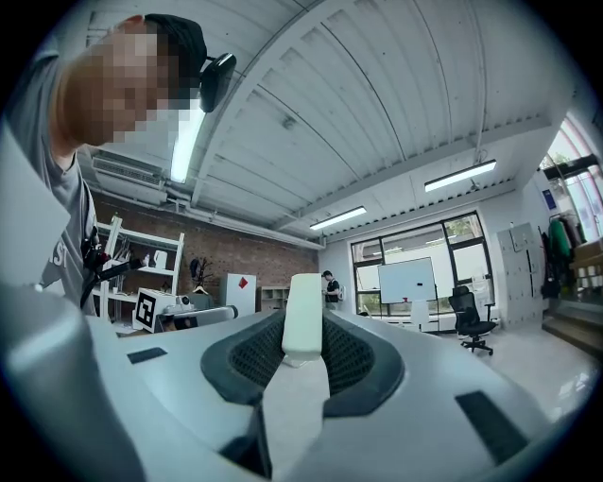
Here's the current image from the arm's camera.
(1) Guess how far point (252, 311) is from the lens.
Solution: The distance from the camera to point (252, 311) is 232.0 centimetres.
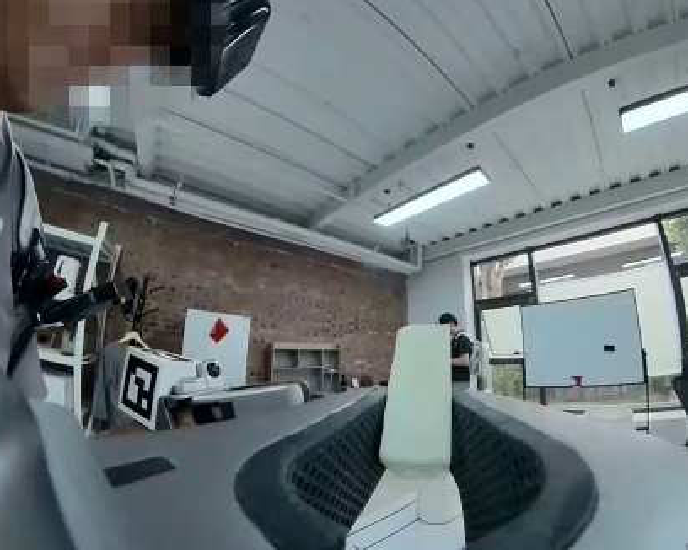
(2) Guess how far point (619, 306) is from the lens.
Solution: The distance from the camera to point (619, 306) is 147.1 centimetres.
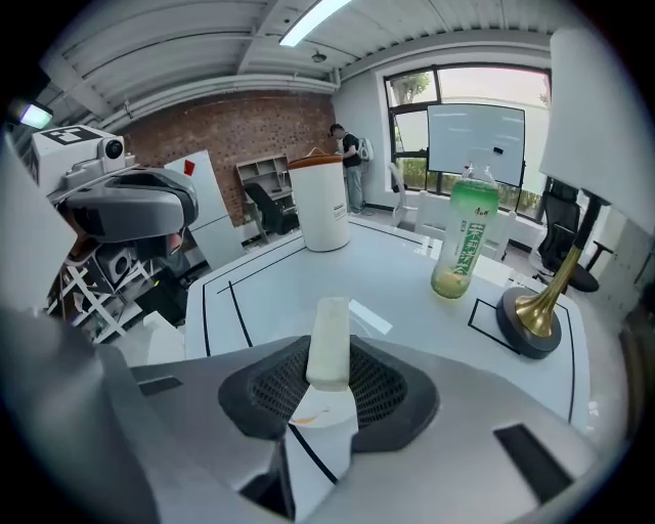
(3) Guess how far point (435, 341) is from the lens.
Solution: The distance from the camera to point (435, 341) is 17.2 centimetres.
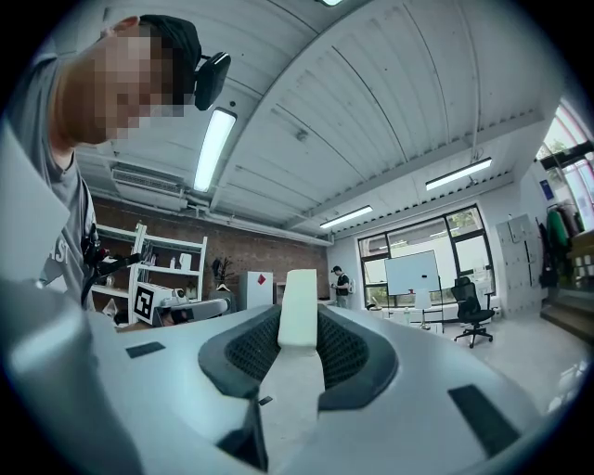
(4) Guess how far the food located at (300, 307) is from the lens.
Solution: The distance from the camera to the food located at (300, 307) is 9.1 centimetres.
